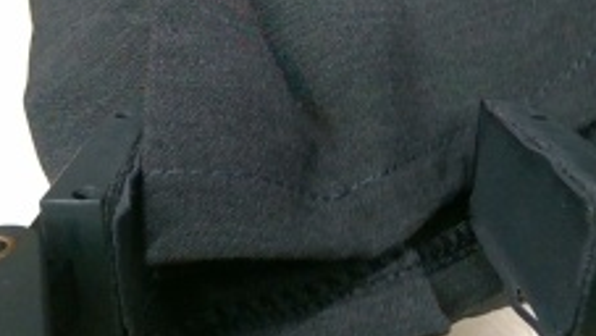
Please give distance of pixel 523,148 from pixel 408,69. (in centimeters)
Approx. 4.6 cm
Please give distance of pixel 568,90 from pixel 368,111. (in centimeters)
Approx. 4.4 cm
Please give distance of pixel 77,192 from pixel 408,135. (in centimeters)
Approx. 7.1 cm
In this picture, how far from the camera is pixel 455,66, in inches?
Approx. 5.2 in
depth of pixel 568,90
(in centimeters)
Approx. 12.5 cm
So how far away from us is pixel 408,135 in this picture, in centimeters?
Approx. 12.2 cm
